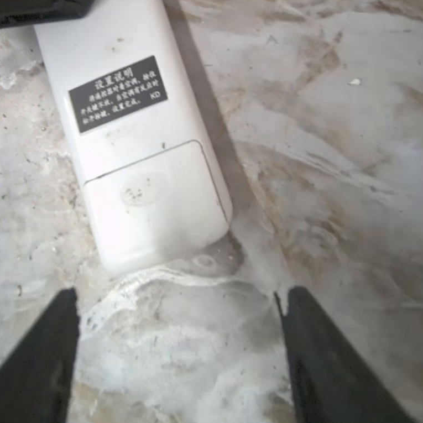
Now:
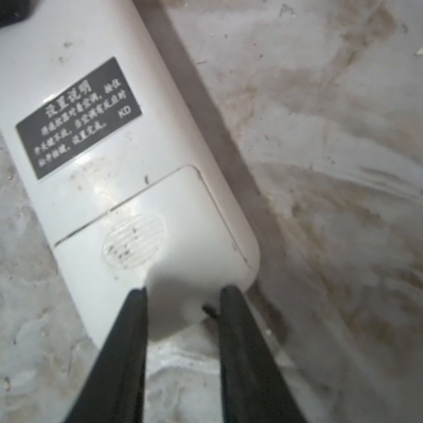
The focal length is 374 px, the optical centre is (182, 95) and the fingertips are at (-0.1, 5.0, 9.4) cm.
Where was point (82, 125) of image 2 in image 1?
[122, 99]
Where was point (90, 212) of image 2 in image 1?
[117, 162]
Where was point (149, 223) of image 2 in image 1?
[160, 176]
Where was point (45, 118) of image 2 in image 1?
[93, 89]
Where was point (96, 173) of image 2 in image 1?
[126, 135]
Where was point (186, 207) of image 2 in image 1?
[188, 168]
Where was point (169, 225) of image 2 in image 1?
[174, 179]
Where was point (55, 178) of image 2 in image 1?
[94, 134]
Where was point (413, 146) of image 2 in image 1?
[340, 142]
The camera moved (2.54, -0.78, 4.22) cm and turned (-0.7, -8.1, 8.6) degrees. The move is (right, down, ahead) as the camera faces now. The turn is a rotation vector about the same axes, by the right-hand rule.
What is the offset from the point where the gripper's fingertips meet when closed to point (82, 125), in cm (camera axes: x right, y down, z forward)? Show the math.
Same point in image 1: (122, 99)
Lens distortion: small
Corrected for the turn = (122, 99) rotated by (0.7, 8.1, -8.6) degrees = (176, 99)
Disparity in x = 176 - 82 = 94 px
Pixels from centre = 176 - 182 = -6 px
Depth = (focal length * move right - pixels from centre * move ahead) / disparity = (374 * 2.54 - (-6) * 4.22) / 94 = (949.96 - (-25.32)) / 94 = 975.28 / 94 = 10.4 cm
Right of the camera = (x - centre x) * depth / focal length = (82 - 182) * 10.4 / 374 = -2.8 cm
Down from the camera = (y - centre y) * depth / focal length = (125 - 95) * 10.4 / 374 = 0.8 cm
From the fingertips = (right, down, depth) - fingertips = (-2.8, 0.8, 10.4) - (-0.1, 5.0, 9.4) = (-2.7, -4.2, 1.0) cm
Between the fingers? no
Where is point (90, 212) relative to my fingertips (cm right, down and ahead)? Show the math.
Same point in image 1: (117, 162)
Lens distortion: small
Corrected for the turn = (117, 162) rotated by (0.7, 8.1, -8.6) degrees = (181, 161)
Disparity in x = 181 - 90 = 91 px
Pixels from centre = 181 - 182 = -1 px
Depth = (focal length * move right - pixels from centre * move ahead) / disparity = (374 * 2.54 - (-1) * 4.22) / 91 = (949.96 - (-4.22)) / 91 = 954.18 / 91 = 10.5 cm
Right of the camera ~ -2.6 cm
Down from the camera ~ 3.1 cm
From the fingertips = (right, down, depth) - fingertips = (-2.6, 3.1, 10.5) - (-0.1, 5.0, 9.4) = (-2.5, -1.9, 1.1) cm
Between the fingers? no
